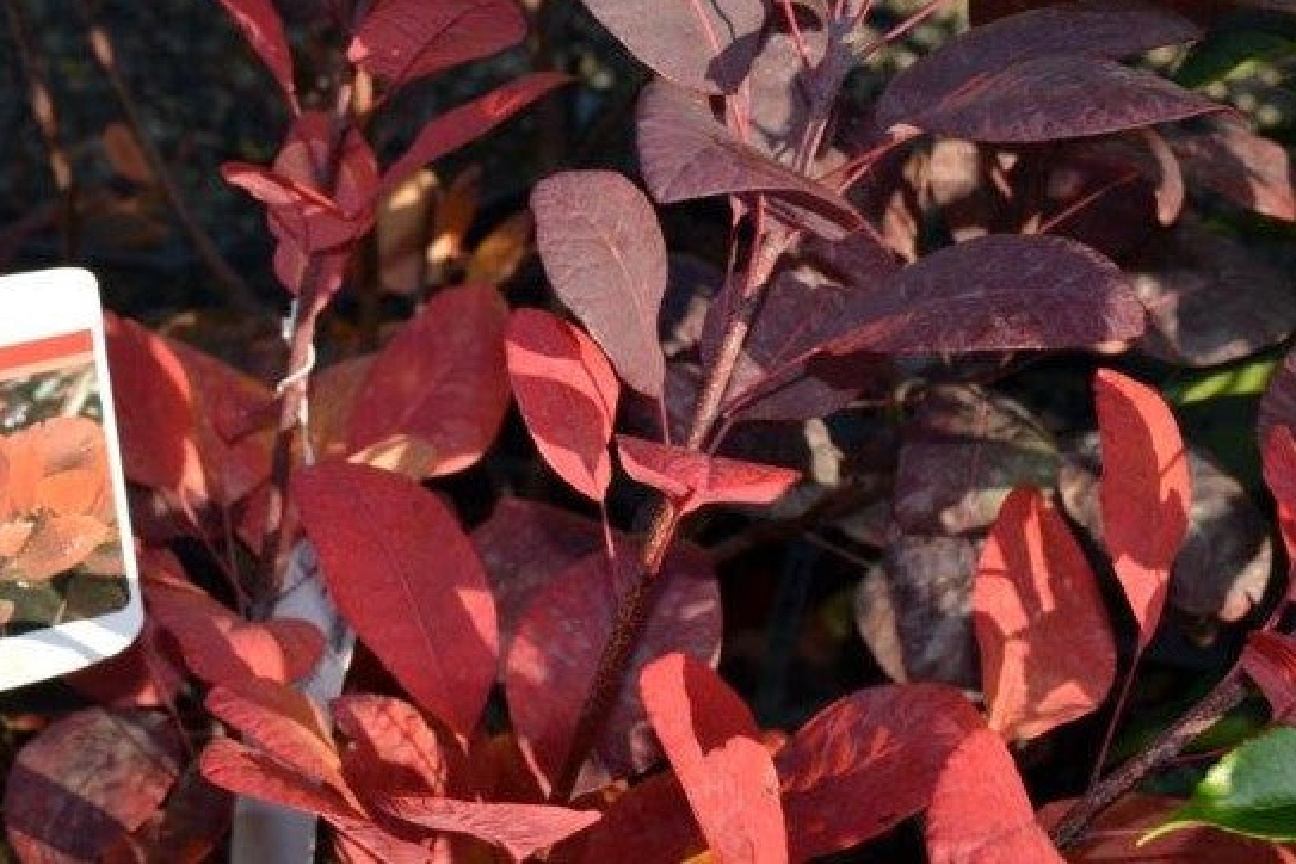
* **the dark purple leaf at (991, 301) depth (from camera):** 70.6 cm.
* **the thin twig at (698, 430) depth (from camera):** 75.5 cm.
